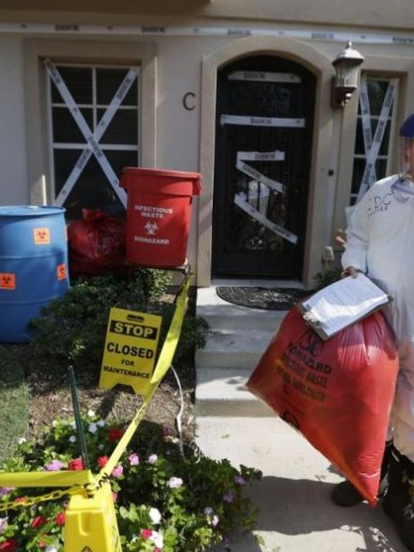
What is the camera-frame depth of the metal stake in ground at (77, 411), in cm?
145.5
